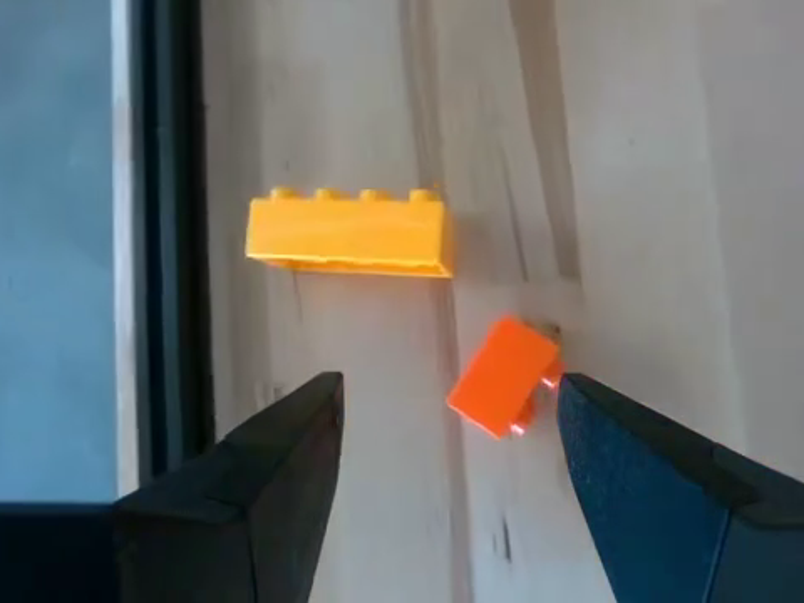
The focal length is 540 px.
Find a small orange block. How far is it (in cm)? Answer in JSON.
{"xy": [516, 365], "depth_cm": 15.4}
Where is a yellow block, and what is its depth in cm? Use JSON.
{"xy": [330, 233], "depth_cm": 17.1}
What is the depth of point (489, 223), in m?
0.191
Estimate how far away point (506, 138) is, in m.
0.192
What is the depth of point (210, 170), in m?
0.219
